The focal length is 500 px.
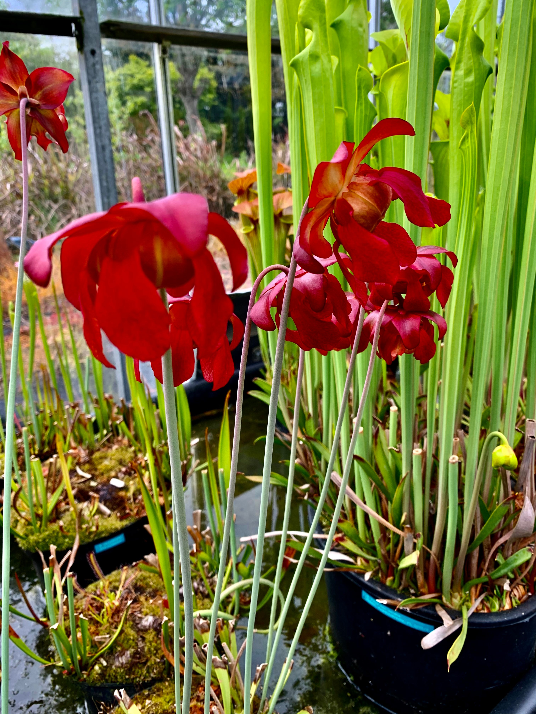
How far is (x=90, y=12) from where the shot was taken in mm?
1167

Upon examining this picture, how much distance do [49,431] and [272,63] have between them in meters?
1.46

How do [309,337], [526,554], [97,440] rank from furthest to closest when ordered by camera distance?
[97,440]
[526,554]
[309,337]

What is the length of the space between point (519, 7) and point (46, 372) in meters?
1.07

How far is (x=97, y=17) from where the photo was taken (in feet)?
3.88

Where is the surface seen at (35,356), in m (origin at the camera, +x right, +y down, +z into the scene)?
(-0.66, 0.00, 1.41)

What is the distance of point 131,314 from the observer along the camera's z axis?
0.21 metres

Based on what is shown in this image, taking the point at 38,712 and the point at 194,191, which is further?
the point at 194,191

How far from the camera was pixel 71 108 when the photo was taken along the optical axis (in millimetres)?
1277

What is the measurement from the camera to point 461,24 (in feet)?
1.64

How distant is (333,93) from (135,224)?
1.43 feet

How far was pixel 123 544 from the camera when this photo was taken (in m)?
0.89

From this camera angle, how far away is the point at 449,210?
1.08ft

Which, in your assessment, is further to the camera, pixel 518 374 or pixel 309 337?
pixel 518 374

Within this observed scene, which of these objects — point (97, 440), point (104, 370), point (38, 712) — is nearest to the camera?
point (38, 712)

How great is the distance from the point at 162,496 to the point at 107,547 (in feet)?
0.42

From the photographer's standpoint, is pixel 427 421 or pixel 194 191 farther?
pixel 194 191

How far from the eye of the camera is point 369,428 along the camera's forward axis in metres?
0.69

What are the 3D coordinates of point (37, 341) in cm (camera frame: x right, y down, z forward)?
(-68, -5, 146)

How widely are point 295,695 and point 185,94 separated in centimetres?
151

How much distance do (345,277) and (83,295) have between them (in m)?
0.15

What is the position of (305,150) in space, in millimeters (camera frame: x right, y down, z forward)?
(52, -289, 693)

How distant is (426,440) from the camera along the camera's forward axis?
65 cm
